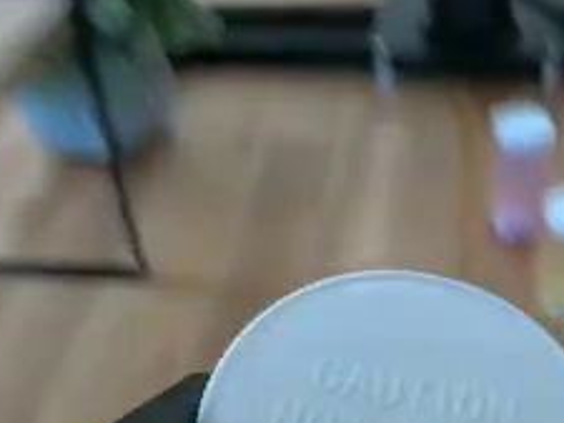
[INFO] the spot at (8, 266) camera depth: 0.422 m.
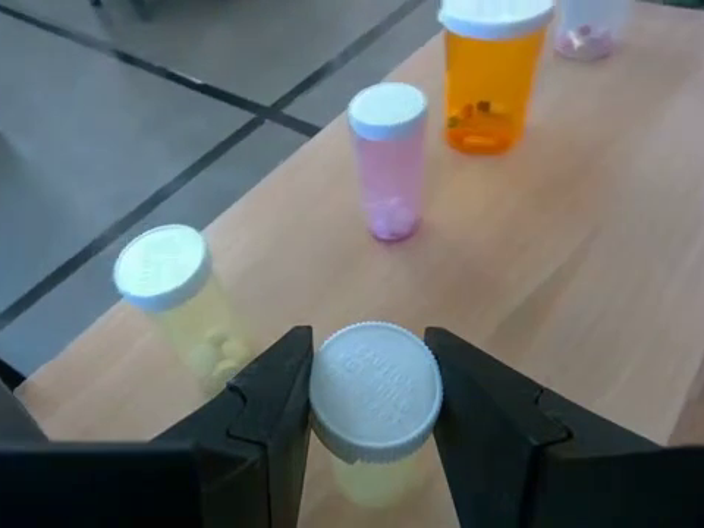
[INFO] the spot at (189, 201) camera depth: 1.758 m.
